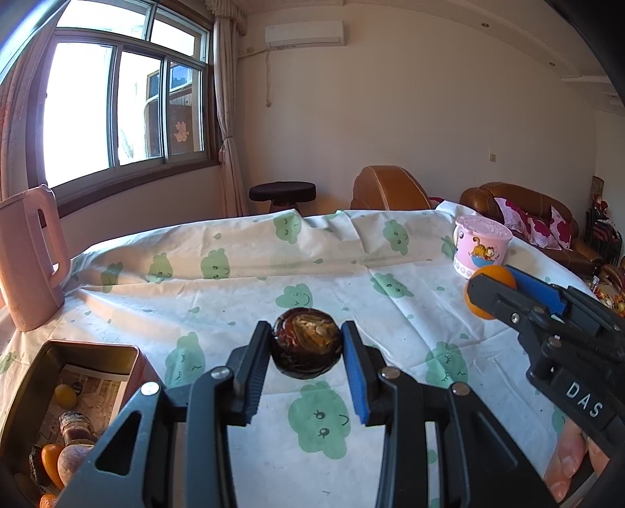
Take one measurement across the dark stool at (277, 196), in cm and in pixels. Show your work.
True size ~ 57.6 cm
Opposite edges: (249, 195), (315, 199)
Size in the image = sqrt((315 - 249)**2 + (199 - 195)**2) = 66 px
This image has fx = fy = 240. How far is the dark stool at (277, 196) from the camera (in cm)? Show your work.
Depth = focal length * true size / size in the image = 240 * 57.6 / 66 = 209.5 cm
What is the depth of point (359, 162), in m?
2.199
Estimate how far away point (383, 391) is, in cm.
7.3
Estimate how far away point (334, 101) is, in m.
1.935
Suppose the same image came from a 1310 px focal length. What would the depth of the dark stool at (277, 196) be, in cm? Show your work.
Depth = focal length * true size / size in the image = 1310 * 57.6 / 66 = 1143.3 cm
